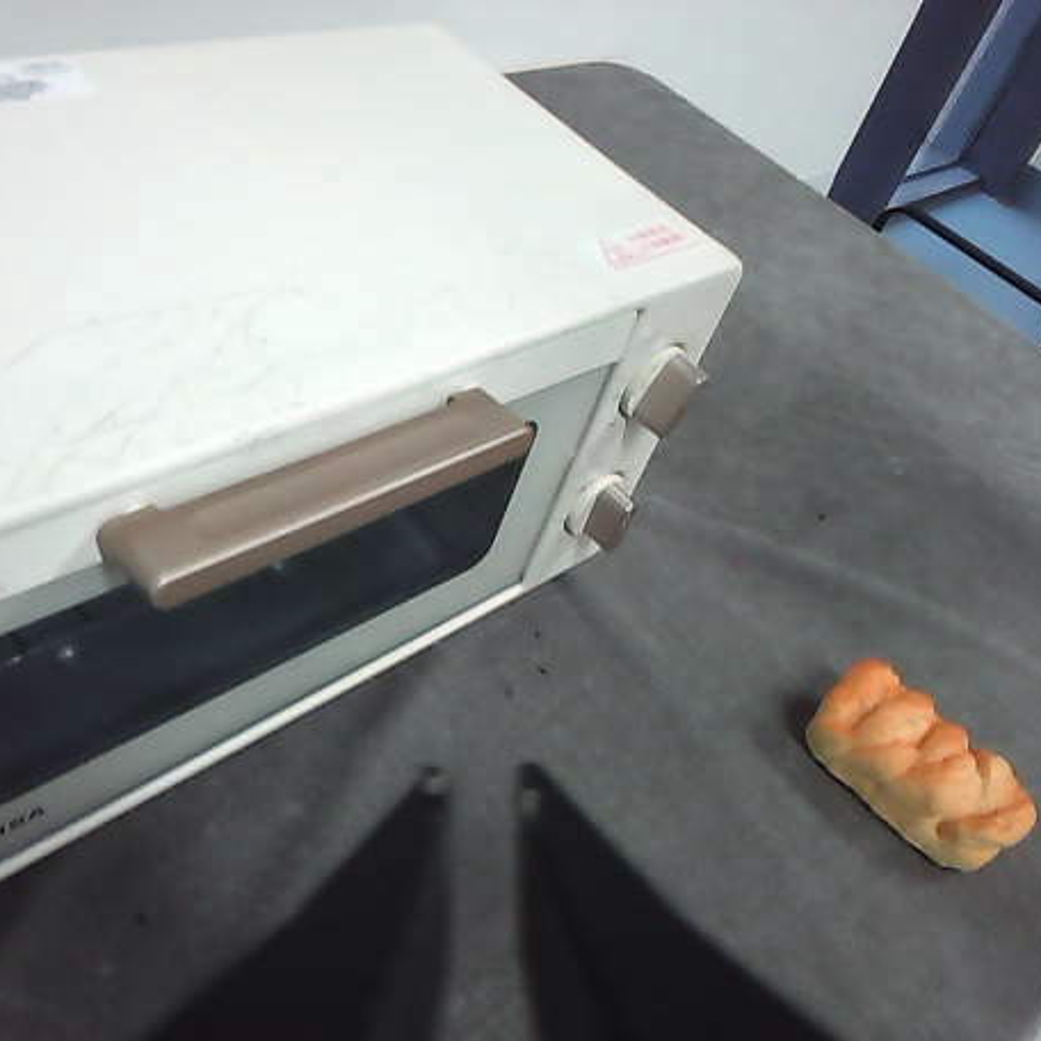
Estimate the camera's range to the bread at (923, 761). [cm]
48.2 centimetres
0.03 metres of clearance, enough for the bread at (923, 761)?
nope
